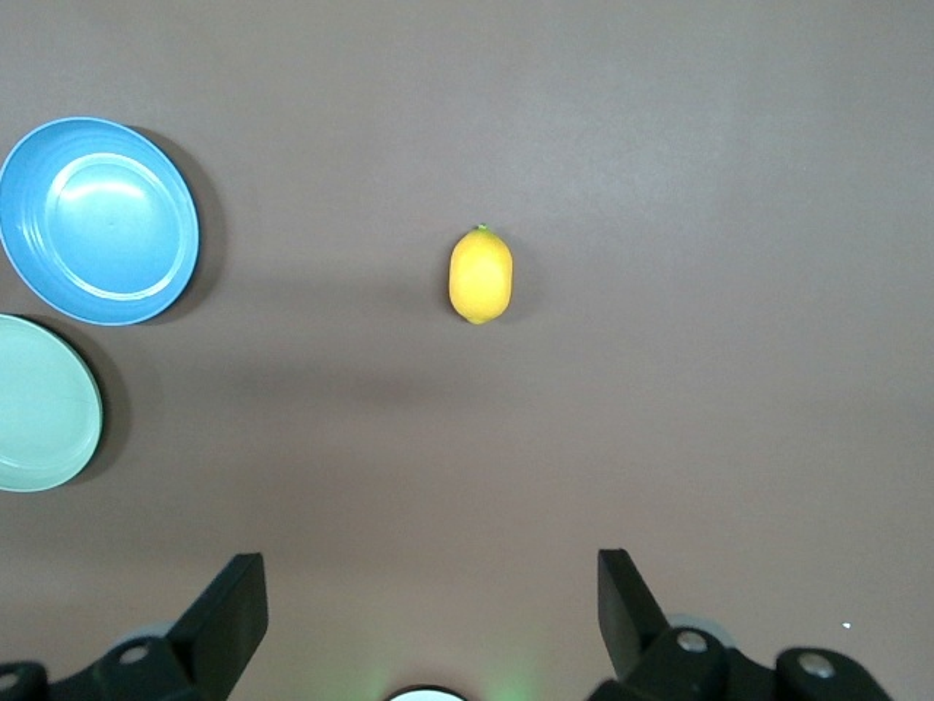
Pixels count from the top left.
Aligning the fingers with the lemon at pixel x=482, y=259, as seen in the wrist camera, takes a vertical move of 0.103 metres up.
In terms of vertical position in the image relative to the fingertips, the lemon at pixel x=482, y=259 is further up.
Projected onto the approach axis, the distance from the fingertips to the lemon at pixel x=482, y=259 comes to 0.359 metres.
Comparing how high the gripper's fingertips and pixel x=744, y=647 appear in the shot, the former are higher.
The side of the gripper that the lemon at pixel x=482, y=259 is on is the right.
